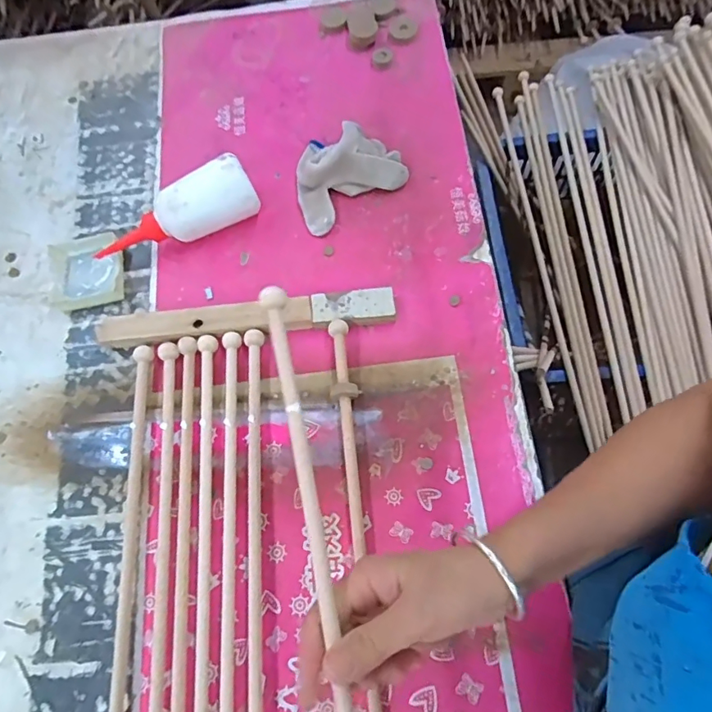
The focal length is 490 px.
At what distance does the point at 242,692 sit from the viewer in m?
0.371

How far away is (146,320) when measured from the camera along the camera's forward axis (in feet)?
1.596

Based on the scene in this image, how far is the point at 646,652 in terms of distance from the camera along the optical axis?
0.792ft

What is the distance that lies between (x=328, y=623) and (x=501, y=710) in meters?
0.181

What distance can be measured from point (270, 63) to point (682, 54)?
2.173 feet

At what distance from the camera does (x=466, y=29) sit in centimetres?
130.4

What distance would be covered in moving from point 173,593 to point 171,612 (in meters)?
0.015

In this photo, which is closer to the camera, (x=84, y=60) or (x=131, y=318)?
(x=131, y=318)

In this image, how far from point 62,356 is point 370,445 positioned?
1.077ft

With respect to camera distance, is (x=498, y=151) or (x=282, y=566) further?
(x=498, y=151)

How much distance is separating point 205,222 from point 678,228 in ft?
2.333

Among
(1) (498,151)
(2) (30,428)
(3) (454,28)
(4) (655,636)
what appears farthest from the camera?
(3) (454,28)

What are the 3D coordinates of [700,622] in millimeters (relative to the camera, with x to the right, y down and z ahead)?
(160, 124, 216)

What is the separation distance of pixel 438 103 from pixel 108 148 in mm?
395

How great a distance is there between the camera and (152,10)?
1207 mm

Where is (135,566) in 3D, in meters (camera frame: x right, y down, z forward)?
(-0.191, 0.184, 0.414)

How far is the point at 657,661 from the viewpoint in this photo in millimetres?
233

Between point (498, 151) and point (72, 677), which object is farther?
point (498, 151)

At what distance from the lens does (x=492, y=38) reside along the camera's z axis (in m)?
1.323

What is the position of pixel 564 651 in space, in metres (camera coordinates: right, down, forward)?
(0.162, 0.231, 0.361)

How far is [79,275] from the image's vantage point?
1.757 ft

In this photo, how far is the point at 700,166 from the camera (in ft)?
2.606

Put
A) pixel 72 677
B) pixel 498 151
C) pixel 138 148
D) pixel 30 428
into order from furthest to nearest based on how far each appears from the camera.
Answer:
pixel 498 151
pixel 138 148
pixel 30 428
pixel 72 677
